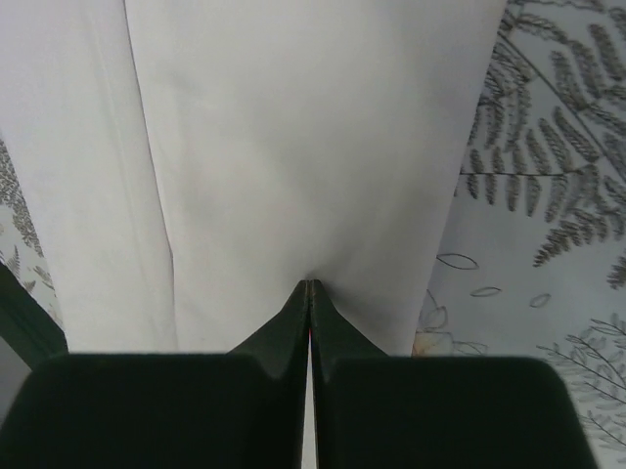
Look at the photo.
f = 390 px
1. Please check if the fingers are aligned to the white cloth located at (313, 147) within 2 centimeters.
No
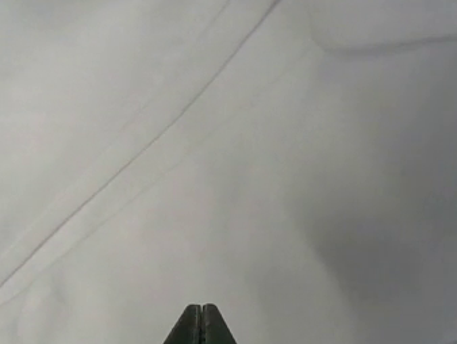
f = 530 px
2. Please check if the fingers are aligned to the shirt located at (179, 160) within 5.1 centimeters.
Yes
